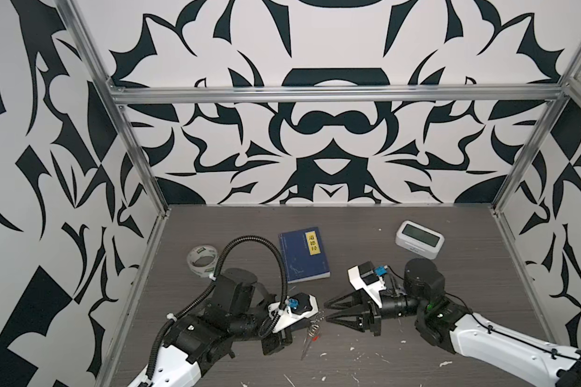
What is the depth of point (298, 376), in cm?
86.7
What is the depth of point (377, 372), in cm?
87.8
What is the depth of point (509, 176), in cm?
117.2
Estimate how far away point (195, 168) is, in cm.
115.4
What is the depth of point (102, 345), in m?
0.94
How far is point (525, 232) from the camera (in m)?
1.14
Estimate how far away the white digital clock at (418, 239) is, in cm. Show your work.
Actual size ~ 14.6 cm
Edges: (395, 231), (442, 247)
Size in pixels = sqrt((442 - 395)**2 + (247 - 231)**2) = 50 px
Focal length ~ 360 px
Depth = focal length * actual size / size in pixels = 360 * 14.6 / 50 = 105.1 cm
